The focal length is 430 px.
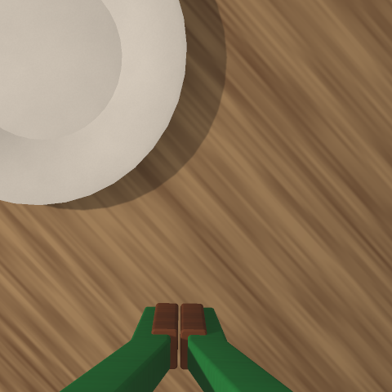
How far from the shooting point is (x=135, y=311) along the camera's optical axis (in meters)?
0.24

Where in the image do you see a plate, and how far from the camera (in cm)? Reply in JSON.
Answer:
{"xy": [33, 89], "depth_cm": 22.5}

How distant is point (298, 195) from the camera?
238 mm

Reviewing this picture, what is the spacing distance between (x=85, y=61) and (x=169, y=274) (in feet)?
0.41

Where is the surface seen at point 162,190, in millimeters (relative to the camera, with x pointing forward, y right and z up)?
(236, -18, 3)

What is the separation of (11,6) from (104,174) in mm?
102

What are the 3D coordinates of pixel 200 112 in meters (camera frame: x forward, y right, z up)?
(0.232, 0.002, 0.045)

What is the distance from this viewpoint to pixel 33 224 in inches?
9.31

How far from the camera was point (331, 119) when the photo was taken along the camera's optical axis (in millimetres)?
234

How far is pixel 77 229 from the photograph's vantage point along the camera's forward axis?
237 mm

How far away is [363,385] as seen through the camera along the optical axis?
24.9cm

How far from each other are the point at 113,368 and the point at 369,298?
0.18 metres

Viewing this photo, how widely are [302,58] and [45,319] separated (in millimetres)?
204

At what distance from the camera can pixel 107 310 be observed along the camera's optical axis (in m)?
0.24

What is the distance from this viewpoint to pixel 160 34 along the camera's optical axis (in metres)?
0.21
